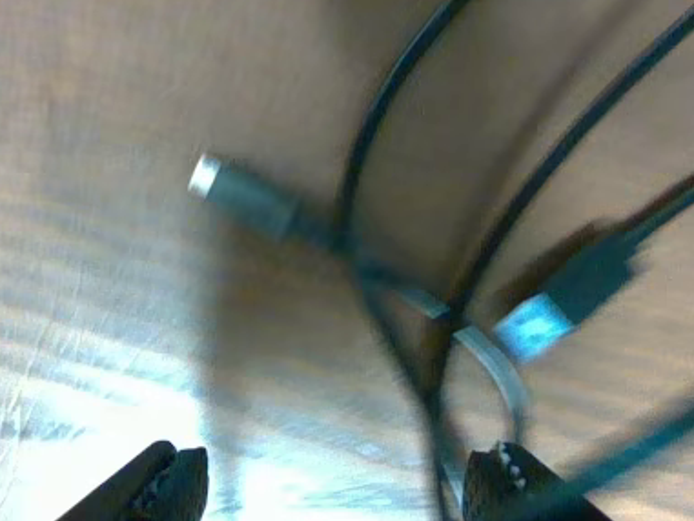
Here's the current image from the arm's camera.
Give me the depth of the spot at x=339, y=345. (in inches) 6.0 in
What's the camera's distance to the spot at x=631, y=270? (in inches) 6.1 in
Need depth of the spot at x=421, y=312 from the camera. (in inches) 6.1 in
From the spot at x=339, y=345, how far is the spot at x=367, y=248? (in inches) 1.0 in
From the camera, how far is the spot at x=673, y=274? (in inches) 6.4 in
